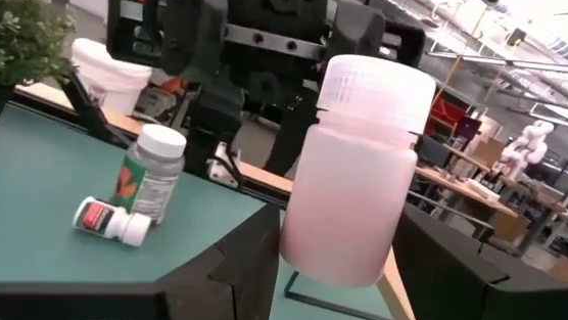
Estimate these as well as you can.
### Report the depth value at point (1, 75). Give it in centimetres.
34.8 centimetres.

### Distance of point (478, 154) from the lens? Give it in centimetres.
339.2 centimetres.

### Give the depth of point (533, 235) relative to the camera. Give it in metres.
3.092 metres.

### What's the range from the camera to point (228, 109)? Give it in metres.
0.513 metres.

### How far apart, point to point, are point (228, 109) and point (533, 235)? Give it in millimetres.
3721 millimetres.

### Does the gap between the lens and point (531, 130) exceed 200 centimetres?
Yes.

